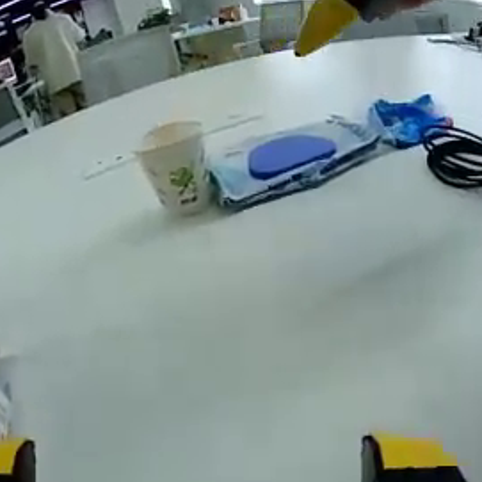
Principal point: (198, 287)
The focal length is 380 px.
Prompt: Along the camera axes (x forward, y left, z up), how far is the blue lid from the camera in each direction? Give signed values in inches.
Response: (15.7, -3.6, 5.3)

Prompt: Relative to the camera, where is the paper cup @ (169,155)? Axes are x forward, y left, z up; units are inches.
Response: (12.9, 1.0, 4.3)

